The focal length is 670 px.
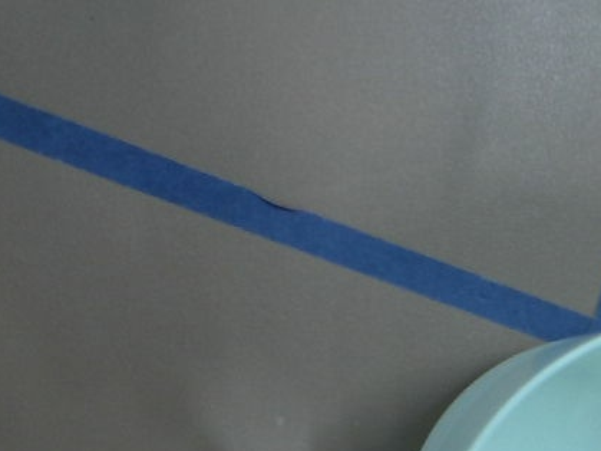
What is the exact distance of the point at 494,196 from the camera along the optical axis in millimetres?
171

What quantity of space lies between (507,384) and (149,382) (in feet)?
0.268

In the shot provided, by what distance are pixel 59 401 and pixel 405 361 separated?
0.273 feet

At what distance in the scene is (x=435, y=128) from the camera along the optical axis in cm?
17.0

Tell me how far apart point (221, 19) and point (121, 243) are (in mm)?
60

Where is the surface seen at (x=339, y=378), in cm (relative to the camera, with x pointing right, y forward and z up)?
(1.0, 16.5, -3.8)

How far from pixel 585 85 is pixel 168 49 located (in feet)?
0.357

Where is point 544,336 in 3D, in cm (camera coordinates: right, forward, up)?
(6.4, 17.3, -2.9)

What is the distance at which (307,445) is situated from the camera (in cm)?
16.4

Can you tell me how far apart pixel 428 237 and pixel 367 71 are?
1.77 inches

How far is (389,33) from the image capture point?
16.8 cm

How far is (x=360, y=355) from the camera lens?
0.166m

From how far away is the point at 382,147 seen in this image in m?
0.168

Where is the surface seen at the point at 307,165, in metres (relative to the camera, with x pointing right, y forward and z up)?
(0.002, 0.165, 0.015)

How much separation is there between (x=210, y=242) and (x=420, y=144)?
59 mm

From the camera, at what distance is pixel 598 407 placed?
17.1 cm

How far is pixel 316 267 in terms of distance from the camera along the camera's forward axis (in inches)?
6.49

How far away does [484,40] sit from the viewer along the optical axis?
172 millimetres
